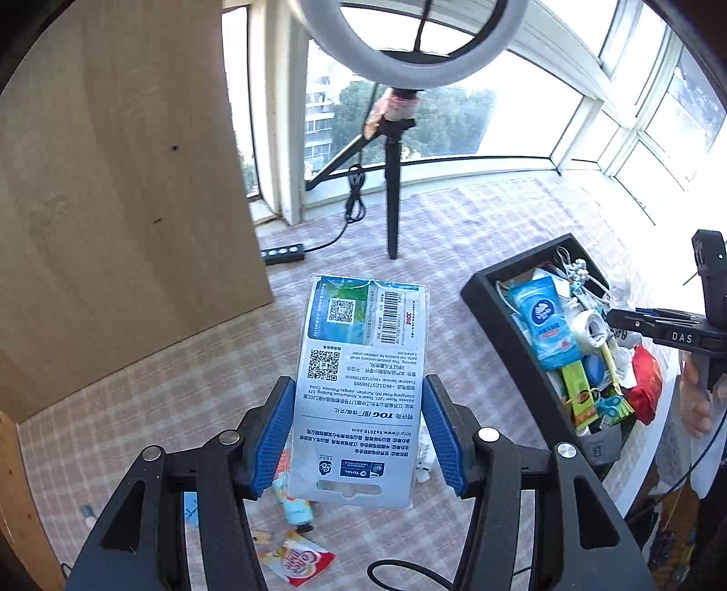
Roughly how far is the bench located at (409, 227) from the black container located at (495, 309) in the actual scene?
17.6 centimeters
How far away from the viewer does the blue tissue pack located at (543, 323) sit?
29.9 centimeters
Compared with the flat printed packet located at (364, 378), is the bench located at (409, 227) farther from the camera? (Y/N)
Y
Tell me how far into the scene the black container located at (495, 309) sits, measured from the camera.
30.6 centimeters
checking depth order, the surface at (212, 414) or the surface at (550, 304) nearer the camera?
the surface at (212, 414)
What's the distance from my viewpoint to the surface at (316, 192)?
41.2 centimeters
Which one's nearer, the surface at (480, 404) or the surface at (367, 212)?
the surface at (480, 404)
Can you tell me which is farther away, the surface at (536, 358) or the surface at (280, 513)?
the surface at (536, 358)
